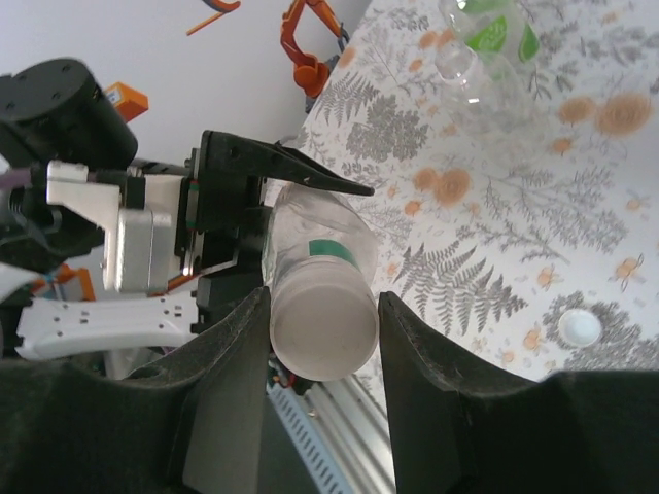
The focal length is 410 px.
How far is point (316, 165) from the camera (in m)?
0.298
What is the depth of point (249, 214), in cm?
29.4
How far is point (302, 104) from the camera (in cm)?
80.3
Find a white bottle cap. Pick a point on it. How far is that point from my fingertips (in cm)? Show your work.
Where the fingertips would meet: pixel (326, 297), depth: about 14.9 cm
White bottle cap: pixel (580, 326), depth: about 34.1 cm
Ahead = object depth - fingertip depth = 34.1 - 14.9 = 19.2 cm
Right of the fingertips: about 21.3 cm
Down from the fingertips: about 5.0 cm
Total distance = sqrt(ahead^2 + right^2 + down^2) = sqrt(19.2^2 + 21.3^2 + 5.0^2) = 29.1 cm
